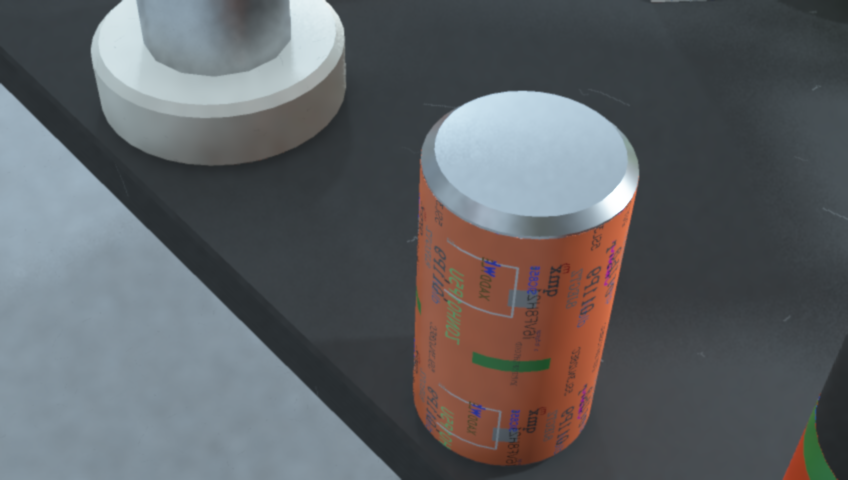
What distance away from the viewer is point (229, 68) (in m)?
0.511

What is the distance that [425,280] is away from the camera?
36.9 centimetres

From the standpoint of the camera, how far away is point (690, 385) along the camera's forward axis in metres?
0.440

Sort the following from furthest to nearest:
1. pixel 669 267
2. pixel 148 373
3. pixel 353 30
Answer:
pixel 148 373 > pixel 353 30 > pixel 669 267

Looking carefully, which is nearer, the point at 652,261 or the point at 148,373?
the point at 652,261

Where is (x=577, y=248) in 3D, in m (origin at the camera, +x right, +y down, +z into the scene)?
(0.044, 0.002, 0.333)

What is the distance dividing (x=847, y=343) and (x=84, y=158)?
1.286ft

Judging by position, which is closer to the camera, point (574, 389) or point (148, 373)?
point (574, 389)

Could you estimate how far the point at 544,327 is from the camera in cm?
35.5

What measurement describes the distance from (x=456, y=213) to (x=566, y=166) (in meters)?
0.037

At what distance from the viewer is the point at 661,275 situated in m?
0.481

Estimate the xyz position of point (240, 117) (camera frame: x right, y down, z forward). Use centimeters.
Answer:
(-7.9, -5.3, 50.1)

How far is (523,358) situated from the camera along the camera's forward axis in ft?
1.196

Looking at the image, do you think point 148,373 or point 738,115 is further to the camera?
point 148,373

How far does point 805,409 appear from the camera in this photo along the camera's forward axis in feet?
1.423

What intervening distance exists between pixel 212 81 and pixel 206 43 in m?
0.018

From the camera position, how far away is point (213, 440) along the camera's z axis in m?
1.222

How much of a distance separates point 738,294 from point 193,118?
242 mm

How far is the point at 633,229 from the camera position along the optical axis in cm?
50.0

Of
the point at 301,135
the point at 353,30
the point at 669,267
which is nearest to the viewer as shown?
the point at 669,267

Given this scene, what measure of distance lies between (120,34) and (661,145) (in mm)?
256

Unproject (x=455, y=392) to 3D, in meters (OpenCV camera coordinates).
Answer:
(0.011, 0.051, 0.387)

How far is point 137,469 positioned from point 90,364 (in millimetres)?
157
